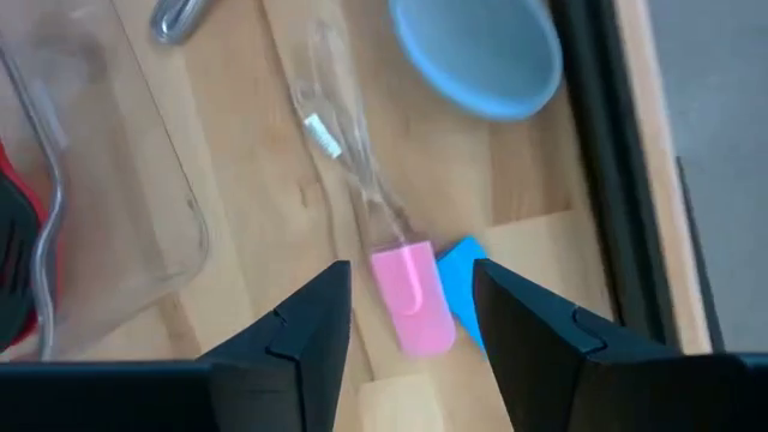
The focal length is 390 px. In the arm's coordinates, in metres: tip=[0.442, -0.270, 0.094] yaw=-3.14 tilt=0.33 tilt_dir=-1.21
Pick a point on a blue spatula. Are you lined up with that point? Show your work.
Blue spatula: at (462, 270)
Spot straight below the gripper: (424, 243)
Offset right in the picture ≈ 0.018 m
Offset up in the picture ≈ -0.014 m
Picture right, in the arm's axes = (cos(yaw), sin(yaw)) = (cos(-3.14), sin(-3.14)) = (-1.000, -0.002)
Picture up, in the arm's axes = (-sin(yaw), cos(yaw)) = (0.002, -1.000)
Move = offset right · picture right + offset up · picture up = 0.018 · (-1.000, -0.002) + (-0.014) · (0.002, -1.000) = (-0.018, 0.014) m
New position = tip + move = (0.442, -0.270) + (-0.018, 0.014) = (0.424, -0.256) m
Distance to move = √((-0.018)² + 0.014²) = 0.023 m
Lined up (within 0.02 m)? 0.023 ≥ 0.02, so no
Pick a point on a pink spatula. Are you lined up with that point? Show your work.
Pink spatula: at (411, 301)
Spot straight below the gripper: (424, 243)
Offset right in the picture ≈ -0.007 m
Offset up in the picture ≈ -0.030 m
Picture right, in the arm's axes = (cos(yaw), sin(yaw)) = (cos(-3.14), sin(-3.14)) = (-1.000, -0.002)
Picture up, in the arm's axes = (-sin(yaw), cos(yaw)) = (0.002, -1.000)
Move = offset right · picture right + offset up · picture up = -0.007 · (-1.000, -0.002) + (-0.030) · (0.002, -1.000) = (0.007, 0.030) m
New position = tip + move = (0.442, -0.270) + (0.007, 0.030) = (0.449, -0.240) m
Distance to move = √(0.007² + 0.030²) = 0.031 m
Lined up (within 0.02 m)? 0.031 ≥ 0.02, so no
